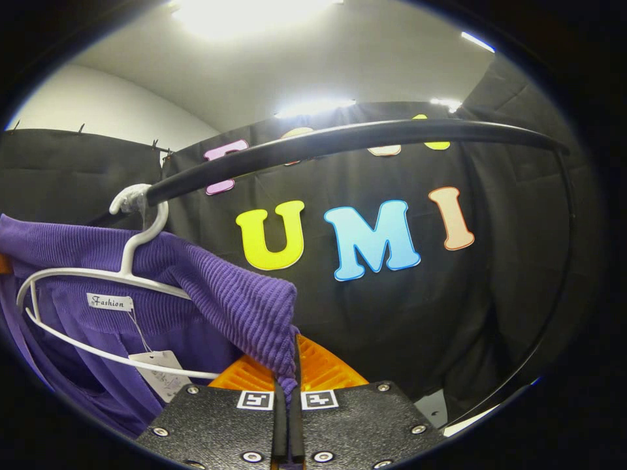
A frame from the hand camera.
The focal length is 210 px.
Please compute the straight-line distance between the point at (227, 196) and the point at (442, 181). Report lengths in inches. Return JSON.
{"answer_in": 40.4}
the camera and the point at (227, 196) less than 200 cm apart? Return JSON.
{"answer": true}
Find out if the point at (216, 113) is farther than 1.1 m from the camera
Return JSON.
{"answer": true}
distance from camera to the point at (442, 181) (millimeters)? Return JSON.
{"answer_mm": 795}
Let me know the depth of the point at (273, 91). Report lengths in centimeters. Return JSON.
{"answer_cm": 203.6}
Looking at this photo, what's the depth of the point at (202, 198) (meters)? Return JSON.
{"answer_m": 0.977}
